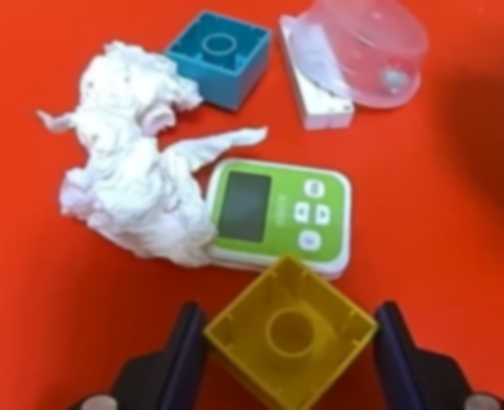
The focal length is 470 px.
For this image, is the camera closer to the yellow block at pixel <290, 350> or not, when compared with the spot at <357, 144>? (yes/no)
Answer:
yes
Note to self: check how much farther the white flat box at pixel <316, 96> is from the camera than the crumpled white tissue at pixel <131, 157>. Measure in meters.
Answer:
about 0.051 m
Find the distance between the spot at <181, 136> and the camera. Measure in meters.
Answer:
about 0.175 m
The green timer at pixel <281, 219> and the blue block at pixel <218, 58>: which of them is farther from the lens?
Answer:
the blue block
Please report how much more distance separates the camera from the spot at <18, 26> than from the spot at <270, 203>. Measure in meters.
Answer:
about 0.059 m
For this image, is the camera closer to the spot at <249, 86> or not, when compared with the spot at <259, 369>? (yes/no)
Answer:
no
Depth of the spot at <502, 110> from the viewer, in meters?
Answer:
about 0.194 m
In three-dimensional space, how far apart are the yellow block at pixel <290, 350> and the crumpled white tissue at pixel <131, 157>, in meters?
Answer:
about 0.066 m
